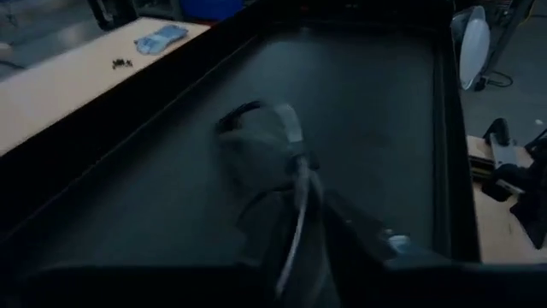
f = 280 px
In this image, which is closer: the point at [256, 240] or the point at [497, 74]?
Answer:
Looks like the point at [256, 240].
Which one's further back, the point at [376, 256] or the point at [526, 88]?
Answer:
I think the point at [526, 88].
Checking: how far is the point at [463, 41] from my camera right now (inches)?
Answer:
16.3 inches, roughly.
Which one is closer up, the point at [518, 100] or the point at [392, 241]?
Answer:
The point at [392, 241] is nearer.
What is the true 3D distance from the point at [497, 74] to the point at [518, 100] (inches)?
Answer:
Around 15.3 inches.
